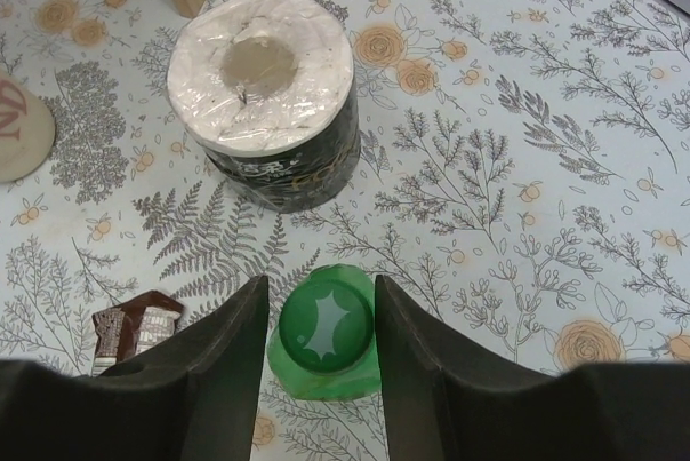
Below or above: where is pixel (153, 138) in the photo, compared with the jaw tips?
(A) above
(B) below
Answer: A
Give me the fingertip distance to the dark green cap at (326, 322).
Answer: 18 mm
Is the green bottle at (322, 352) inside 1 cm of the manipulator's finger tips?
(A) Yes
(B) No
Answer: B
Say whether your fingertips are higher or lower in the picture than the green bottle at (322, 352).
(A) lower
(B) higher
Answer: B
